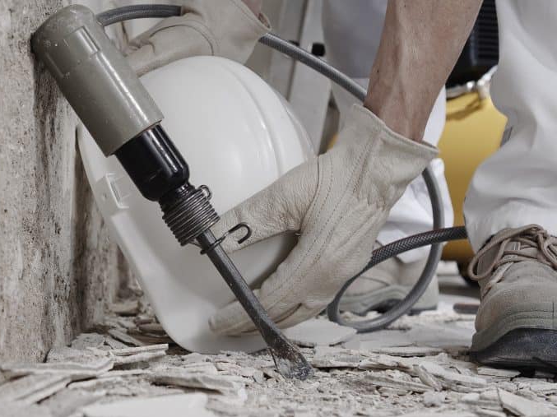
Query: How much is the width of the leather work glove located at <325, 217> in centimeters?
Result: 10.3 cm
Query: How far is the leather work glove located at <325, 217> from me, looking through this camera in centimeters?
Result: 90.5 cm
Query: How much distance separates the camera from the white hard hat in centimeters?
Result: 92.0 cm
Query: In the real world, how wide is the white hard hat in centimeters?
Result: 19.8 cm
